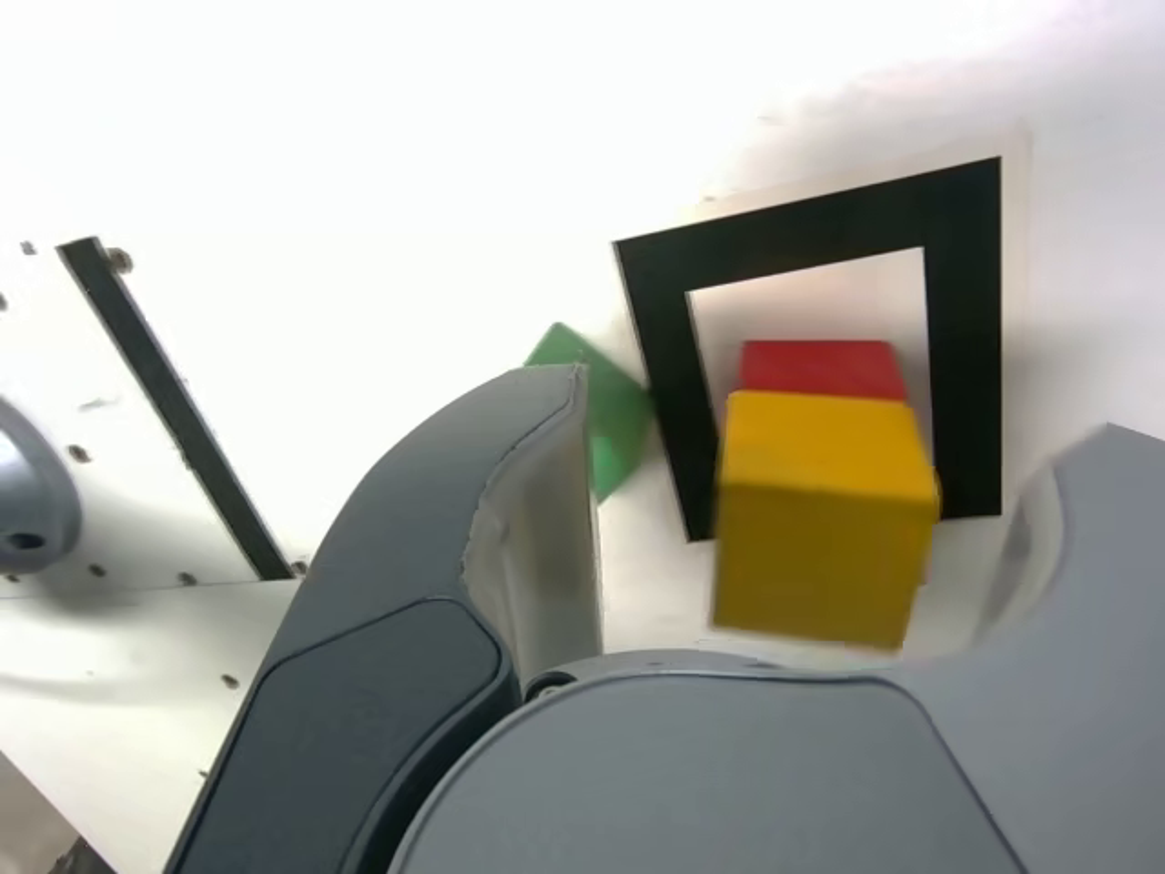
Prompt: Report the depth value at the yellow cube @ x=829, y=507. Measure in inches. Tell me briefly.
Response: Somewhere near 5.5 inches.

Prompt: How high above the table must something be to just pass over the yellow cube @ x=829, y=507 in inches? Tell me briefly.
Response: It reaches 3.1 inches.

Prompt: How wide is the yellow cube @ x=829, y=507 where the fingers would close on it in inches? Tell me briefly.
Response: Looks like 1.6 inches.

